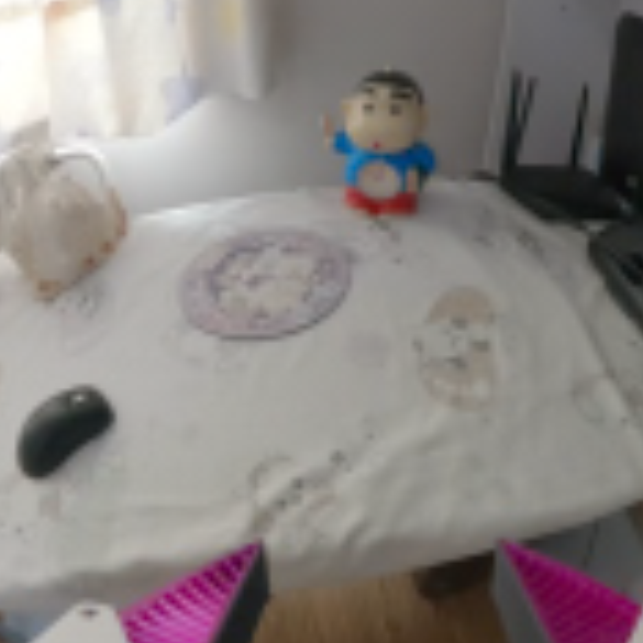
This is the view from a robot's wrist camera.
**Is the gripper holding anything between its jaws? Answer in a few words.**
No, it's empty.

**Which is farther out, the cartoon figurine at (x=387, y=145) or the white patterned tablecloth at (x=321, y=442)?**
the cartoon figurine

**Length of the straight line joining the round patterned plate at (x=261, y=283) and the cartoon figurine at (x=387, y=145)? In inches, please. Round it.**
10 inches

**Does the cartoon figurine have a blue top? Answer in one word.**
Yes

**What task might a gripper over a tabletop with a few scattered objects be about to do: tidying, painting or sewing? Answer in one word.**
Tidying

